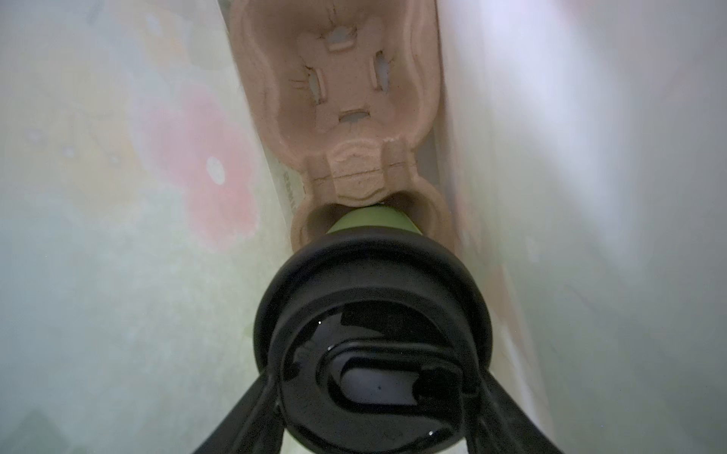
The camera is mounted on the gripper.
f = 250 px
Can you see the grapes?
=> no
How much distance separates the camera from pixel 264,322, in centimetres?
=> 8.3 cm
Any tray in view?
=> yes
